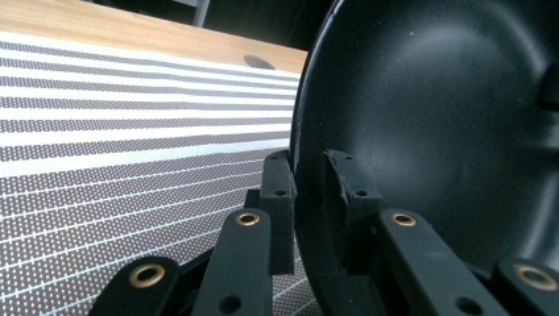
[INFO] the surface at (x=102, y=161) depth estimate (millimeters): 175
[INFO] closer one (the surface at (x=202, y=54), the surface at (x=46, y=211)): surface at (x=46, y=211)
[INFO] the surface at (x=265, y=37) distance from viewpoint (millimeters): 2390
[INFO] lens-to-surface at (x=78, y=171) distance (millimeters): 163
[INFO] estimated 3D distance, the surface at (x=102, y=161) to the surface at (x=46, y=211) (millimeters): 43
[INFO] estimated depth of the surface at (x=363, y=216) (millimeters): 75
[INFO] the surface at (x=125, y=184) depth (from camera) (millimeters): 171
